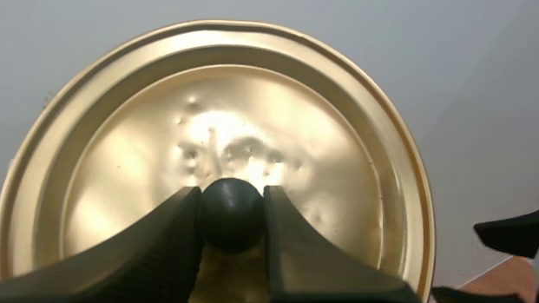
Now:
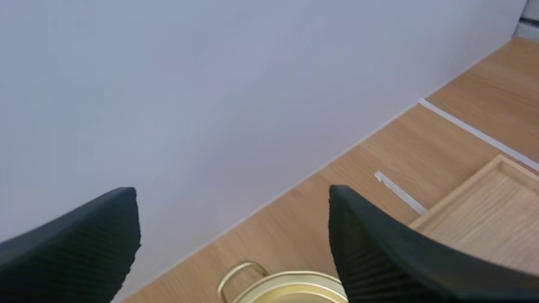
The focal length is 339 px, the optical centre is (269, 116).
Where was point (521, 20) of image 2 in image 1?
out of view
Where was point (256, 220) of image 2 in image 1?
out of view
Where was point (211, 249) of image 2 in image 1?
out of view
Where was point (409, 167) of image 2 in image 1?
out of view
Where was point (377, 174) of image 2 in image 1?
out of view
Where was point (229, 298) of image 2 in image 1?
out of view
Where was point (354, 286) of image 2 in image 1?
on the gripper
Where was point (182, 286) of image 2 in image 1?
out of view
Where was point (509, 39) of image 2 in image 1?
out of view
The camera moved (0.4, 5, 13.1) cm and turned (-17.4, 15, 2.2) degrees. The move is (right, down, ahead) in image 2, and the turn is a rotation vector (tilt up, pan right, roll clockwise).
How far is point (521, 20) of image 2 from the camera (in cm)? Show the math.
In image 1: out of view, so can't triangulate
Estimated depth ≈ 62.9 cm
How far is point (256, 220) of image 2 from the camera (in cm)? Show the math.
In image 1: out of view, so can't triangulate
Estimated depth ≈ 47.4 cm
